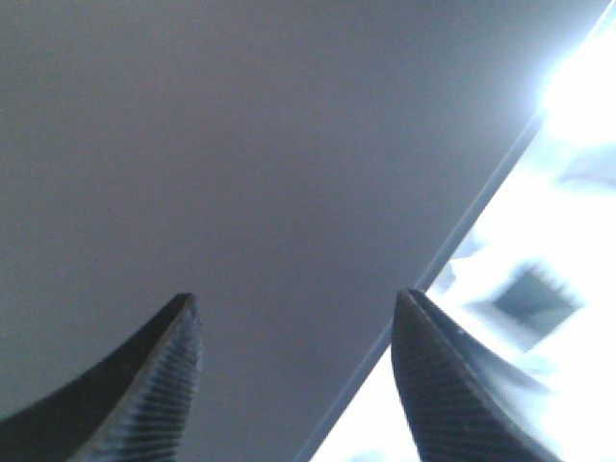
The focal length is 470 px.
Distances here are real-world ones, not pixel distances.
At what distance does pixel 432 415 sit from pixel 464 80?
0.277 m

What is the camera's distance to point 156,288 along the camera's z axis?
319 millimetres

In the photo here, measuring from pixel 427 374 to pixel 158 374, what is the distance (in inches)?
2.05

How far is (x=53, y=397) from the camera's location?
0.071 m

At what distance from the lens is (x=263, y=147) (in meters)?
0.317

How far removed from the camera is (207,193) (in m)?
0.317

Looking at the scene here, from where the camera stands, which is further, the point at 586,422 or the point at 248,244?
the point at 248,244

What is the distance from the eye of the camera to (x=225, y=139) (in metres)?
0.316

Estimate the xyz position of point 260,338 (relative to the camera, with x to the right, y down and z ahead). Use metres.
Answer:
(-0.026, 0.088, 0.326)

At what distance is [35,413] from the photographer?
66 millimetres

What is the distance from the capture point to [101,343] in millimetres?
320

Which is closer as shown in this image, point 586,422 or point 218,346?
point 586,422

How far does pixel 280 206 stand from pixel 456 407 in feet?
0.798

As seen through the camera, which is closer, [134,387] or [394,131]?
[134,387]

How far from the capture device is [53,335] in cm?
31.7

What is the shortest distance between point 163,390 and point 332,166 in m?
0.246

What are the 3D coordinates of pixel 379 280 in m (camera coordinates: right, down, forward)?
(0.056, 0.048, 0.326)
